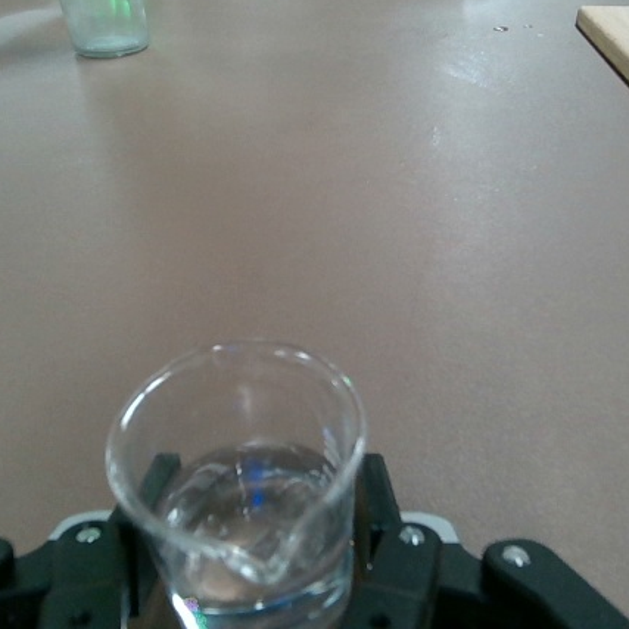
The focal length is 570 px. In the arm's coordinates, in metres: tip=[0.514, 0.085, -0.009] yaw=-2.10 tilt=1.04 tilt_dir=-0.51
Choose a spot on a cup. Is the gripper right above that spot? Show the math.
Cup: pixel (236, 448)
Where the gripper would land: (269, 485)
Gap right in the picture ≈ -0.010 m
Gap up in the picture ≈ 0.011 m
Picture right, in the arm's axes = (cos(yaw), sin(yaw)) = (cos(-2.10), sin(-2.10)) = (-0.505, -0.863)
Picture up, in the arm's axes = (-sin(yaw), cos(yaw)) = (0.863, -0.505)
Move = gap right × picture right + gap up × picture up = -0.010 × (-0.505, -0.863) + 0.011 × (0.863, -0.505) = (0.015, 0.003) m
Goal = tip + move = (0.514, 0.085) + (0.015, 0.003) = (0.529, 0.088) m
Distance to move = √(0.015² + 0.003²) = 0.015 m
Lined up (within 0.02 m)? 0.015 < 0.02, so yes
